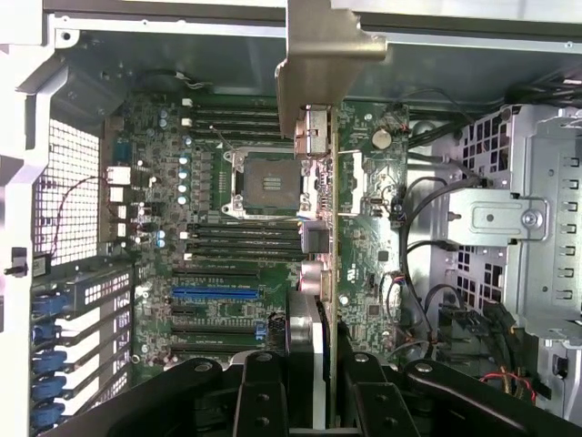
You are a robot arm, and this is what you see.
Camera-to-metal drive cage located at (546, 228) range? In cm, please. Roughly is fine. Just the number.
Answer: 30
Give me the depth of the spot at pixel (221, 290). In cm, please. Roughly is fine. Just the number.
Answer: 38
is the empty CPU socket located at (264, 181) nearer to camera compared to the spot at pixel (531, 155)
Answer: No.
From the metal drive cage located at (546, 228), how far is the empty CPU socket located at (264, 181)? In cm, please. Roughly is fine. Just the number.
Answer: 26
What's the distance between the spot at pixel (377, 107) and the spot at pixel (223, 290)? In cm, please. Roughly is fine. Just the number.
Answer: 25
From where this photo was taken, how far away is the spot at pixel (364, 279)? In cm, please. Roughly is fine. Just the number.
Answer: 38
How far away from the viewer does the spot at pixel (566, 42) sit? In cm, please. Roughly is fine. Just the number.
Answer: 24
